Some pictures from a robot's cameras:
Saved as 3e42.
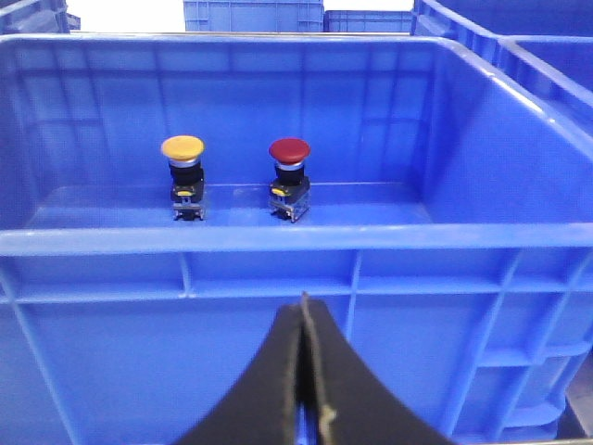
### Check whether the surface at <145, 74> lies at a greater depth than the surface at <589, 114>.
yes

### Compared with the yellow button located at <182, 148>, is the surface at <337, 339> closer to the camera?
yes

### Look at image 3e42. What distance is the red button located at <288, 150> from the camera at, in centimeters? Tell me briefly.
I'd say 42.7 centimetres.

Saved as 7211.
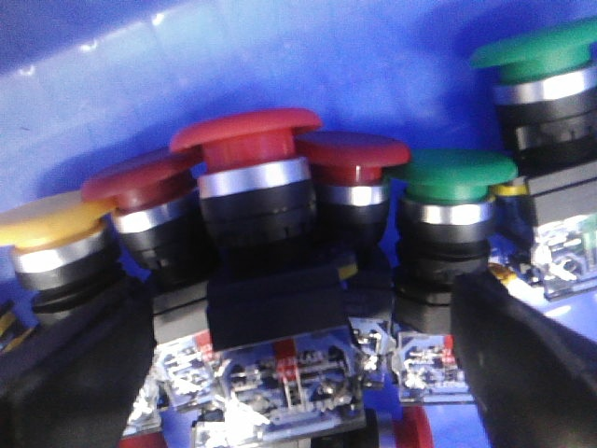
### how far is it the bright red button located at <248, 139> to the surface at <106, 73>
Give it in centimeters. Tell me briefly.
I get 7.2 centimetres.

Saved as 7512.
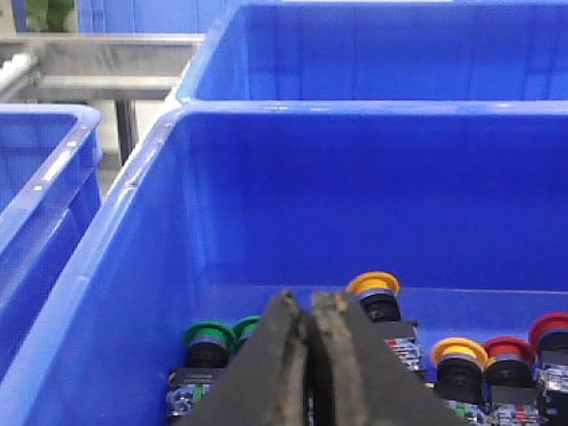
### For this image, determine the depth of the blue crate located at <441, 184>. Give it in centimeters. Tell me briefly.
Maybe 48.3 centimetres.

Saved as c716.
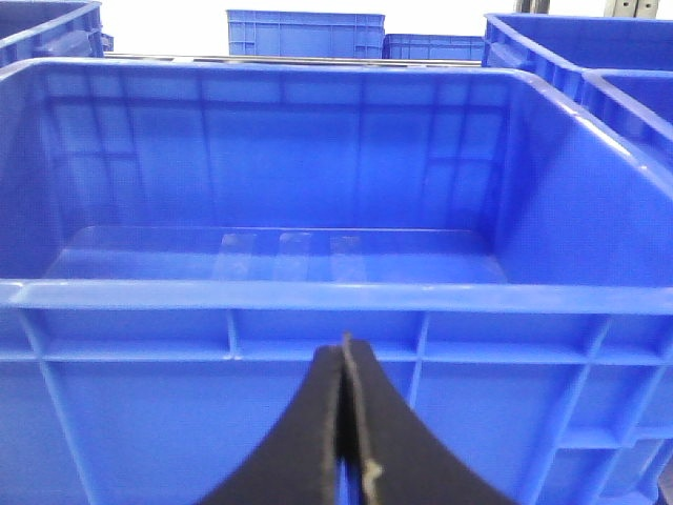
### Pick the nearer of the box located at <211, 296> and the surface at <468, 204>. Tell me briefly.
The box located at <211, 296> is in front.

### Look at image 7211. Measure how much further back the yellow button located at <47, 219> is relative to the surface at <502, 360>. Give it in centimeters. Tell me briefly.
About 3.8 centimetres.

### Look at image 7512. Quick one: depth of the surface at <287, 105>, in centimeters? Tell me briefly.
46.9 centimetres or so.

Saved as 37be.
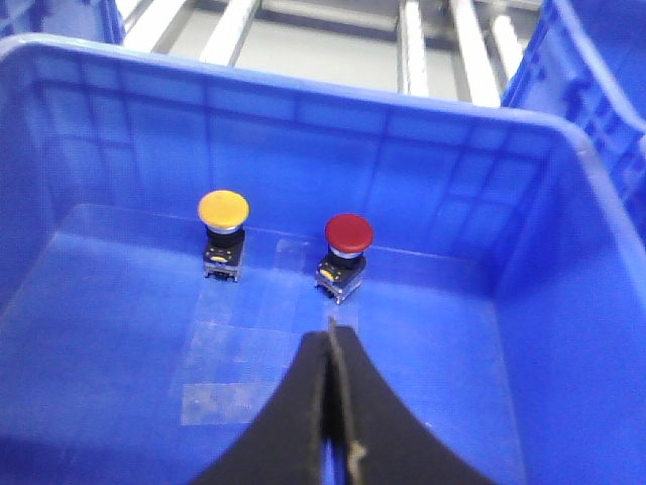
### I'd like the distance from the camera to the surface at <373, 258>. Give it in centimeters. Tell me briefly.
It's roughly 47.3 centimetres from the lens.

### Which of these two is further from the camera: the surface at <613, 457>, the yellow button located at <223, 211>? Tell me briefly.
I think the yellow button located at <223, 211>.

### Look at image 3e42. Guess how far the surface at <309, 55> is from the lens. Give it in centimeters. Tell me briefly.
43.9 centimetres, roughly.

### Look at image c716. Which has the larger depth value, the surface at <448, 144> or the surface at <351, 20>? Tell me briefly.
Farther: the surface at <351, 20>

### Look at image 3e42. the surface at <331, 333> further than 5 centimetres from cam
yes

